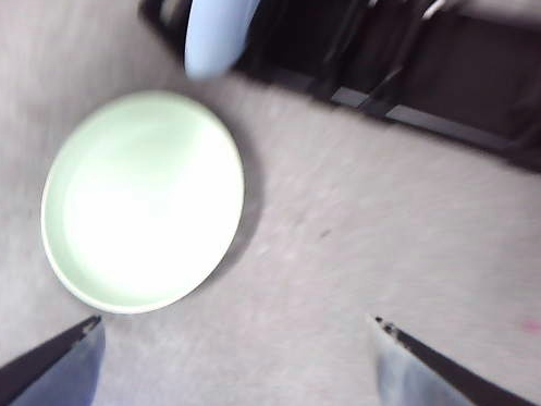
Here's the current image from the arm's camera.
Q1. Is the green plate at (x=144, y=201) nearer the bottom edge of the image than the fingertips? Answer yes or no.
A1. No.

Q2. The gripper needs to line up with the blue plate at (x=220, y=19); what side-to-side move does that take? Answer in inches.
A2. 0.6 inches to the left.

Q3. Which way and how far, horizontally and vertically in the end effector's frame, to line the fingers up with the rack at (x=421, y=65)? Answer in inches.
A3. 5.6 inches to the right; 2.2 inches up.

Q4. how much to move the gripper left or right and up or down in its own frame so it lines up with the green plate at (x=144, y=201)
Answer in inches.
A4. 3.7 inches to the left; 2.6 inches down.

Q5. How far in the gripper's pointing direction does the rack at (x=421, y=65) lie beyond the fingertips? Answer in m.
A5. ~0.303 meters.

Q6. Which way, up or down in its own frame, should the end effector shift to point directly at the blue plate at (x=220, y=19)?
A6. Up.

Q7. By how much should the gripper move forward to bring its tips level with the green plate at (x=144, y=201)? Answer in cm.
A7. ~32.4 centimeters.

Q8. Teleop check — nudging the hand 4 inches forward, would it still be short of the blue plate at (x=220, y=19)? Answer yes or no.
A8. Yes.

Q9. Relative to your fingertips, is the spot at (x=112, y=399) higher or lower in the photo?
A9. Lower.

